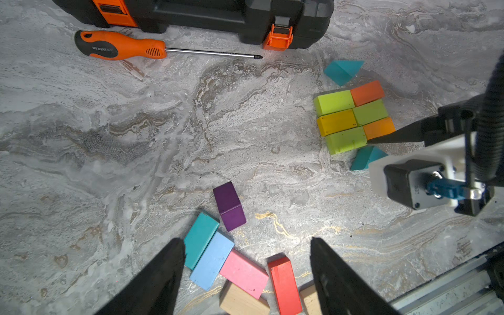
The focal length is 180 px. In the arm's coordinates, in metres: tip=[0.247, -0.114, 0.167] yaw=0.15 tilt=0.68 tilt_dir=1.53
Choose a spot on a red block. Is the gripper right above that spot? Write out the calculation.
Red block: at (281, 267)
Spot straight below the gripper: (232, 212)
Offset right in the image ≈ 0.066 m
Offset up in the image ≈ -0.069 m
Image right, in the arm's axes = (cos(yaw), sin(yaw)) = (cos(0.15), sin(0.15)) = (0.989, 0.149)
Image up, in the arm's axes = (-sin(yaw), cos(yaw)) = (-0.149, 0.989)
Move = offset right * image right + offset up * image up = 0.066 * (0.989, 0.149) + (-0.069) * (-0.149, 0.989) = (0.076, -0.058) m
New position = tip + move = (0.247, -0.114) + (0.076, -0.058) = (0.323, -0.172) m
Distance to move = sqrt(0.076^2 + (-0.058)^2) = 0.096 m
Lined up (within 0.02 m)? 0.096 >= 0.02, so no
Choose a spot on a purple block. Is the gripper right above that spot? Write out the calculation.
Purple block: at (224, 193)
Spot straight below the gripper: (232, 212)
Offset right in the image ≈ -0.011 m
Offset up in the image ≈ 0.023 m
Image right, in the arm's axes = (cos(yaw), sin(yaw)) = (cos(0.15), sin(0.15)) = (0.989, 0.149)
Image up, in the arm's axes = (-sin(yaw), cos(yaw)) = (-0.149, 0.989)
Move = offset right * image right + offset up * image up = -0.011 * (0.989, 0.149) + 0.023 * (-0.149, 0.989) = (-0.014, 0.021) m
New position = tip + move = (0.247, -0.114) + (-0.014, 0.021) = (0.233, -0.093) m
Distance to move = sqrt((-0.014)^2 + 0.021^2) = 0.025 m
Lined up (within 0.02 m)? 0.025 >= 0.02, so no
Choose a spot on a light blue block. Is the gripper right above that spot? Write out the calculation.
Light blue block: at (218, 251)
Spot straight below the gripper: (232, 212)
Offset right in the image ≈ -0.017 m
Offset up in the image ≈ -0.046 m
Image right, in the arm's axes = (cos(yaw), sin(yaw)) = (cos(0.15), sin(0.15)) = (0.989, 0.149)
Image up, in the arm's axes = (-sin(yaw), cos(yaw)) = (-0.149, 0.989)
Move = offset right * image right + offset up * image up = -0.017 * (0.989, 0.149) + (-0.046) * (-0.149, 0.989) = (-0.010, -0.048) m
New position = tip + move = (0.247, -0.114) + (-0.010, -0.048) = (0.237, -0.162) m
Distance to move = sqrt((-0.010)^2 + (-0.048)^2) = 0.049 m
Lined up (within 0.02 m)? 0.049 >= 0.02, so no
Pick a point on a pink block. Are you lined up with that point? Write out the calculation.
Pink block: at (240, 270)
Spot straight below the gripper: (232, 212)
Offset right in the image ≈ 0.012 m
Offset up in the image ≈ -0.070 m
Image right, in the arm's axes = (cos(yaw), sin(yaw)) = (cos(0.15), sin(0.15)) = (0.989, 0.149)
Image up, in the arm's axes = (-sin(yaw), cos(yaw)) = (-0.149, 0.989)
Move = offset right * image right + offset up * image up = 0.012 * (0.989, 0.149) + (-0.070) * (-0.149, 0.989) = (0.022, -0.067) m
New position = tip + move = (0.247, -0.114) + (0.022, -0.067) = (0.269, -0.181) m
Distance to move = sqrt(0.022^2 + (-0.067)^2) = 0.071 m
Lined up (within 0.02 m)? 0.071 >= 0.02, so no
